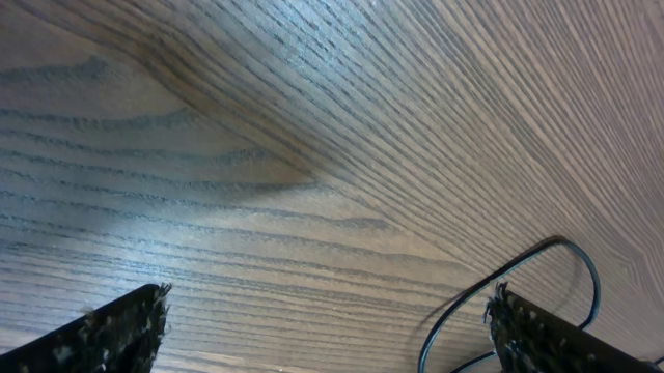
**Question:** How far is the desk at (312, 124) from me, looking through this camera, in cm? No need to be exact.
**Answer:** Estimated at 15 centimetres.

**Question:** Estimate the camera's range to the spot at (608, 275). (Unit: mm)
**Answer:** Around 334 millimetres.

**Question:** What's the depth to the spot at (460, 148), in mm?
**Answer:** I'd say 185 millimetres.

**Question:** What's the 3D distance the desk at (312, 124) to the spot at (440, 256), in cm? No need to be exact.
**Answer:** approx 13 centimetres

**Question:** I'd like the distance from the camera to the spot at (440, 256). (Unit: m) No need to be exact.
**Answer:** That's 0.22 metres.

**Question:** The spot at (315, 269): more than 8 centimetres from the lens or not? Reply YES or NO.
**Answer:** YES

